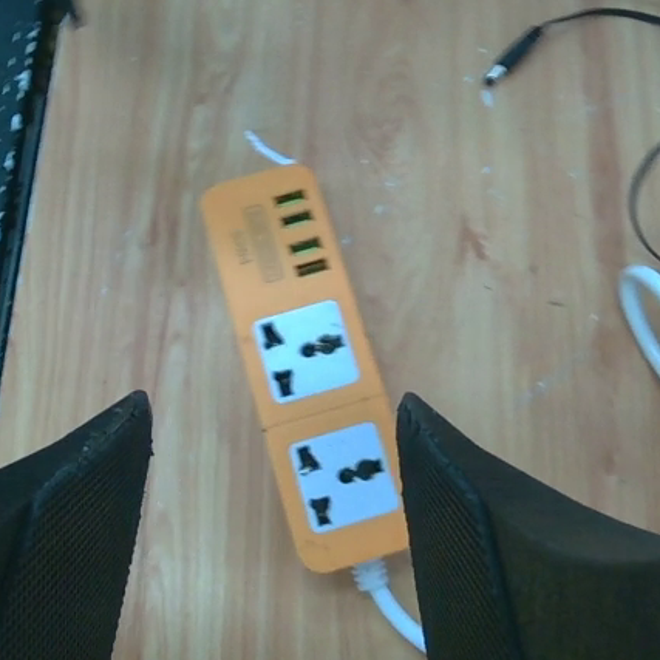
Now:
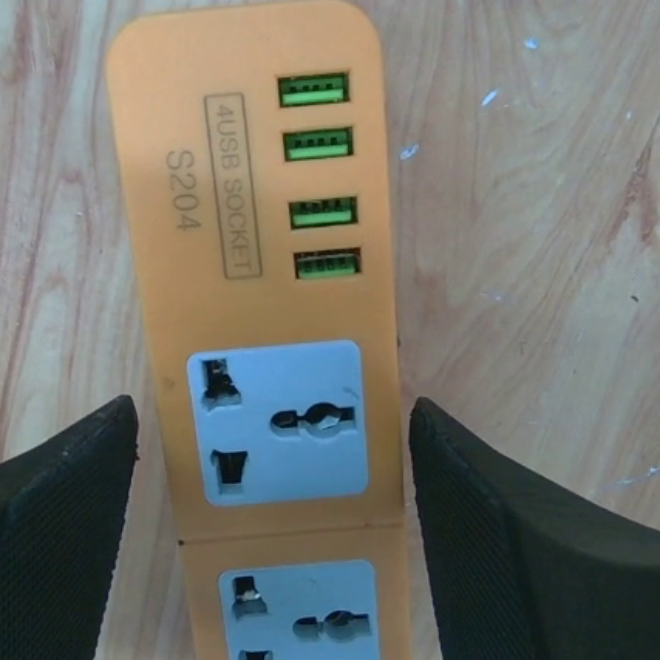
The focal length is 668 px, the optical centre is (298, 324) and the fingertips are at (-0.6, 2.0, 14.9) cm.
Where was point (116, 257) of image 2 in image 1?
[207, 318]
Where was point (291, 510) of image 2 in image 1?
[322, 398]
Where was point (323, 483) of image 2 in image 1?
[335, 379]
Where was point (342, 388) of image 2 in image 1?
[332, 324]
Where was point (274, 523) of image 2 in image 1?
[314, 407]
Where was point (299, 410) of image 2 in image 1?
[313, 341]
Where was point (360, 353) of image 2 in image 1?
[338, 305]
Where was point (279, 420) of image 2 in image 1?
[304, 348]
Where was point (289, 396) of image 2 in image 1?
[307, 334]
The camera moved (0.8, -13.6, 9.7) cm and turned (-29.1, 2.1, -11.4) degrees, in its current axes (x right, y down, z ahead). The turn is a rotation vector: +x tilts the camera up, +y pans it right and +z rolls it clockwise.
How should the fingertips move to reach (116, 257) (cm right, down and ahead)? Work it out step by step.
In image 1: (207, 318)
Lens distortion: small
Corrected for the turn = (207, 318) rotated by (29.1, -2.1, 11.4) degrees = (207, -80)
Disparity in y = -80 - 257 = -337 px
Pixels from centre = -80 - 324 = -404 px
Depth = (focal length * move down - pixels from centre * move ahead) / disparity = (668 * (-13.6) - (-404) * 9.7) / (-337) = (-9084.8 - (-3918.8)) / (-337) = -5166 / (-337) = 15.3 cm
Right of the camera = (x - centre x) * depth / focal length = (116 - 298) * 15.3 / 668 = -4.2 cm
Down from the camera = (y - centre y) * depth / focal length = (257 - 324) * 15.3 / 668 = -1.5 cm
Offset = (right, down, depth) - fingertips = (-4.2, -1.5, 15.3) - (-0.6, 2.0, 14.9) = (-3.6, -3.5, 0.4) cm
Is that point where the fingertips would close? no
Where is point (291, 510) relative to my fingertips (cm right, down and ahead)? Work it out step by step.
In image 1: (322, 398)
Lens distortion: small
Corrected for the turn = (322, 398) rotated by (29.1, -2.1, 11.4) degrees = (318, 47)
Disparity in y = 47 - 510 = -463 px
Pixels from centre = 47 - 324 = -277 px
Depth = (focal length * move down - pixels from centre * move ahead) / disparity = (668 * (-13.6) - (-277) * 9.7) / (-463) = (-9084.8 - (-2686.9)) / (-463) = -6397.9 / (-463) = 13.8 cm
Right of the camera = (x - centre x) * depth / focal length = (291 - 298) * 13.8 / 668 = -0.1 cm
Down from the camera = (y - centre y) * depth / focal length = (510 - 324) * 13.8 / 668 = 3.8 cm
Offset = (right, down, depth) - fingertips = (-0.1, 3.8, 13.8) - (-0.6, 2.0, 14.9) = (0.5, 1.8, -1.1) cm
Is that point where the fingertips would close? yes
